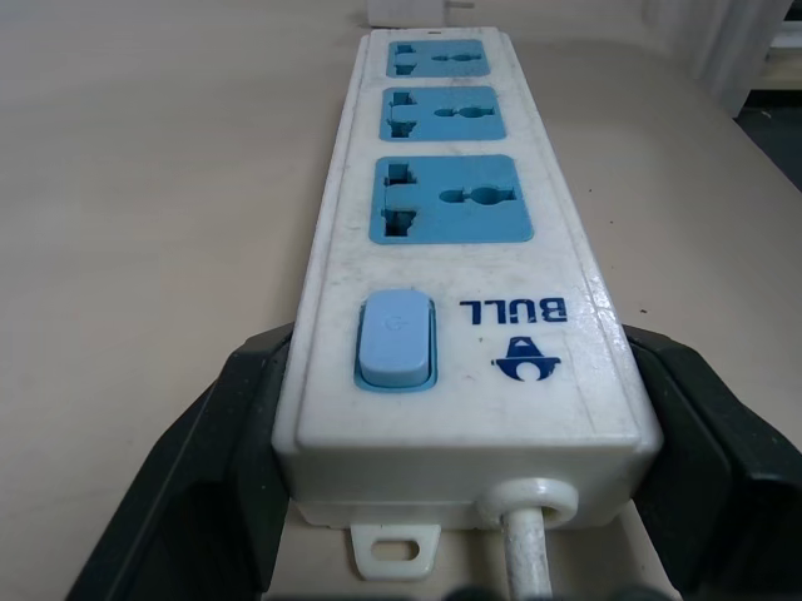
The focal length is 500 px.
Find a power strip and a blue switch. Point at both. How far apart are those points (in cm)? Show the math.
Power strip: pixel (464, 391), depth ~ 7.4 cm
Blue switch: pixel (394, 356), depth ~ 7.5 cm
Offset across the image ~ 1.2 cm
Depth offset = 7.5 - 7.4 = 0.1 cm
Total distance = sqrt(offset across the image**2 + depth offset**2) = sqrt(1.2**2 + 0.1**2) = 1.2 cm
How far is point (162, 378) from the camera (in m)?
0.112
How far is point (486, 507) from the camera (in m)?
0.079
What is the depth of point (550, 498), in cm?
7.4
